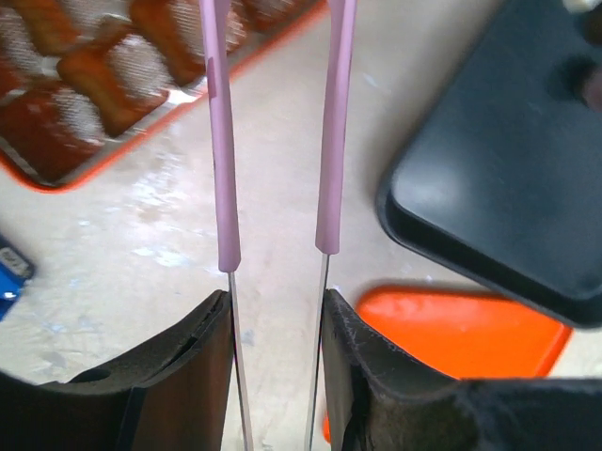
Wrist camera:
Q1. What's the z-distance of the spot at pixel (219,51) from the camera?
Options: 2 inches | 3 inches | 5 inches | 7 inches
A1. 5 inches

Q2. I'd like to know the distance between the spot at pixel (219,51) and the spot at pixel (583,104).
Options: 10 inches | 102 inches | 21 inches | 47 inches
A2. 10 inches

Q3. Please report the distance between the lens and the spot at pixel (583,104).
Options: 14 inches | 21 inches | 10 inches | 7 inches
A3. 10 inches

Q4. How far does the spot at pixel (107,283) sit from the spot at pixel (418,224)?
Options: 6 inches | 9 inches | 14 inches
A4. 9 inches

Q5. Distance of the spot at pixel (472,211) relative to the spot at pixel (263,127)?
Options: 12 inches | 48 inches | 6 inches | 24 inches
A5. 6 inches

